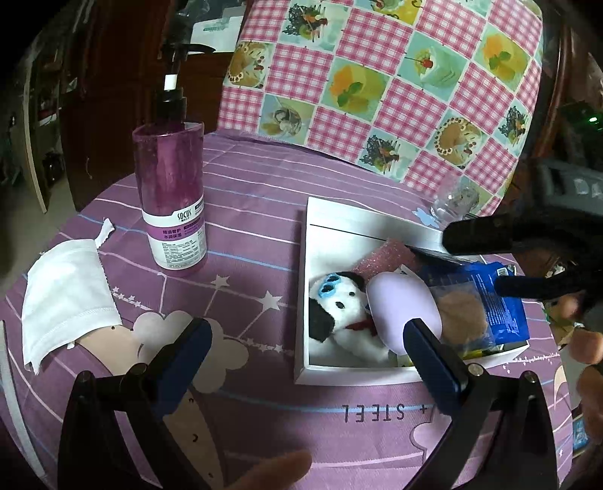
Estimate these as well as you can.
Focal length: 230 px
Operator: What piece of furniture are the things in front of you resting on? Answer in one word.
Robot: Table
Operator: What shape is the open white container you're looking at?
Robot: It's rectangular, with low straight sides.
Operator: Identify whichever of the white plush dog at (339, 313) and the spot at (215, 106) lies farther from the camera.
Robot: The spot at (215, 106).
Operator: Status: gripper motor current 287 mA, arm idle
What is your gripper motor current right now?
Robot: My gripper motor current is 287 mA.
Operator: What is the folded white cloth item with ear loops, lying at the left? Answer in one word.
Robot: Mask
